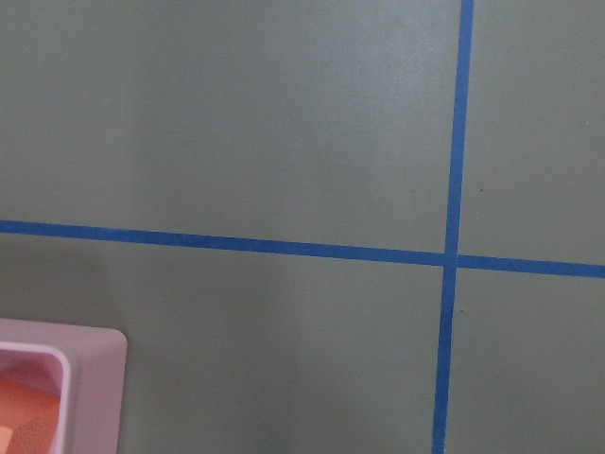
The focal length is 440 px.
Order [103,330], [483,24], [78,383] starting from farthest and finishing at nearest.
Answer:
1. [483,24]
2. [103,330]
3. [78,383]

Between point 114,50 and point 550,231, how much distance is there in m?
0.378

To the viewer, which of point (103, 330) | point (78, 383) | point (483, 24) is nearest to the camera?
point (78, 383)

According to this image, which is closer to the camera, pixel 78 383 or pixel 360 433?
pixel 78 383

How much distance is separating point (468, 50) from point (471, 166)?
9.4 cm

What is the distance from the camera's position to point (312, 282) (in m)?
0.343

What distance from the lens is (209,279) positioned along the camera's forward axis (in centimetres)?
34.5

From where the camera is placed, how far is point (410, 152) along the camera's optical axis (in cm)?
34.7

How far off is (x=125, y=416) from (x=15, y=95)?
0.896 feet

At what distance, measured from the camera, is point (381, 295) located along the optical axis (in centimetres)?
34.2

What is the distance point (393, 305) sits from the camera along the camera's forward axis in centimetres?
34.2

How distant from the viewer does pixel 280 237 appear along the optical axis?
34.5 centimetres

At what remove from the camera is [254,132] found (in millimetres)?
350

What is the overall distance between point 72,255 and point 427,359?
29.2 centimetres

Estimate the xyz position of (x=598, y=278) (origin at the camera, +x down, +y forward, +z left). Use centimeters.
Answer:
(4.2, 34.0, -23.2)

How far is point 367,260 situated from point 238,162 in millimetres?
129

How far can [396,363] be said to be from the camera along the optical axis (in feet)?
1.113

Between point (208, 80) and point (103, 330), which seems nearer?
point (103, 330)

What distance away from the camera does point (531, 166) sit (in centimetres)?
34.5

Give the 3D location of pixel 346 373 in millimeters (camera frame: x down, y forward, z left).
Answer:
(115, 340, -34)

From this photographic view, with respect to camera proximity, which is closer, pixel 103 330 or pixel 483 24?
pixel 103 330

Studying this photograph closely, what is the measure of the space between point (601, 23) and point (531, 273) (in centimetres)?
21.1

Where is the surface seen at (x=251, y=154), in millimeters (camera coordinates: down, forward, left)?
(-57, 349, 41)
